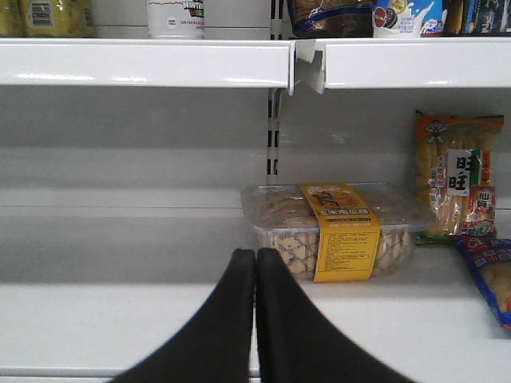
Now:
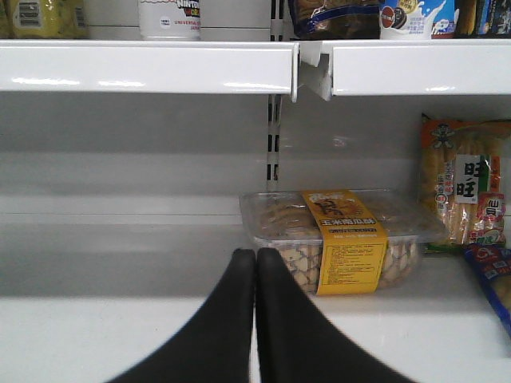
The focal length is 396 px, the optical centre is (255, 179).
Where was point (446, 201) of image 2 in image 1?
[439, 194]
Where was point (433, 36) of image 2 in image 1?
[422, 35]
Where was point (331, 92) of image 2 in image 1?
[324, 86]
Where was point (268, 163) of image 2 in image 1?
[268, 158]
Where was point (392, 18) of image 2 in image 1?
[384, 18]
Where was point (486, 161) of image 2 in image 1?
[477, 155]
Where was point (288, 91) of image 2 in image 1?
[285, 85]
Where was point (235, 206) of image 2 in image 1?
[237, 198]
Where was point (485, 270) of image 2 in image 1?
[475, 258]
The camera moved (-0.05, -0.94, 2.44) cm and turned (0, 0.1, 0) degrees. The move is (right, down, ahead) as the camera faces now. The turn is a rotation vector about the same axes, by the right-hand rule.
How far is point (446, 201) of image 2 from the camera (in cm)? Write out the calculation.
Match in image 1: (439, 194)
Lens distortion: small
With the camera's turn undone = (439, 194) rotated by (0, -0.1, 0) degrees = (438, 194)
Shift in x = 438 - 446 = -8 px, too small to triangulate
Estimated depth ≈ 57.1 cm
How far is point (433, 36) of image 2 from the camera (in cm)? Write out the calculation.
Match in image 1: (422, 35)
Lens distortion: small
With the camera's turn undone = (422, 35) rotated by (0, -0.1, 0) degrees = (421, 35)
Shift in x = 421 - 433 = -12 px
Pixels from centre = 421 - 255 = 166 px
Depth = (focal length * move right - pixels from centre * move ahead) / shift = (396 * (-0.05) - 166 * 2.44) / (-12) = (-19.8 - 405.04) / (-12) = -424.84 / (-12) = 35.4 cm
